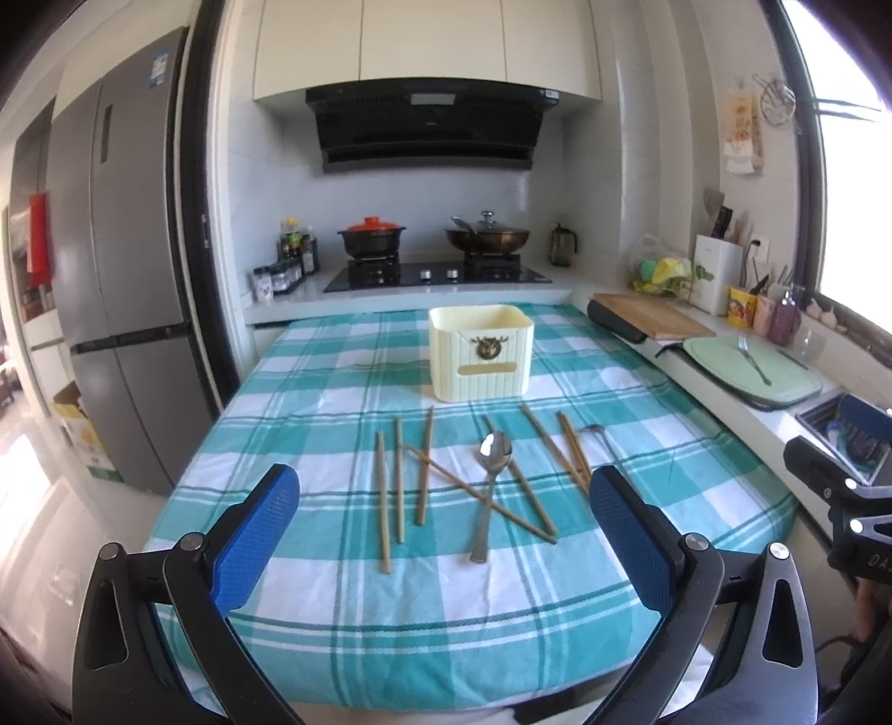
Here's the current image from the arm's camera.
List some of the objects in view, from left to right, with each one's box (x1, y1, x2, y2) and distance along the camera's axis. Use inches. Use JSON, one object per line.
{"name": "black range hood", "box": [306, 78, 559, 172], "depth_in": 41.6}
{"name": "black gas stove", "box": [324, 254, 551, 292], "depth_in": 46.0}
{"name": "black pot", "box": [338, 218, 405, 260], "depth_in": 43.6}
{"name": "silver spoon", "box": [470, 431, 512, 563], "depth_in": 16.9}
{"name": "wooden chopstick", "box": [556, 412, 592, 478], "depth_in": 16.4}
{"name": "wooden cutting board", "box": [593, 293, 715, 340], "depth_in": 28.6}
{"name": "white knife block", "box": [690, 235, 743, 316], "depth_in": 30.9}

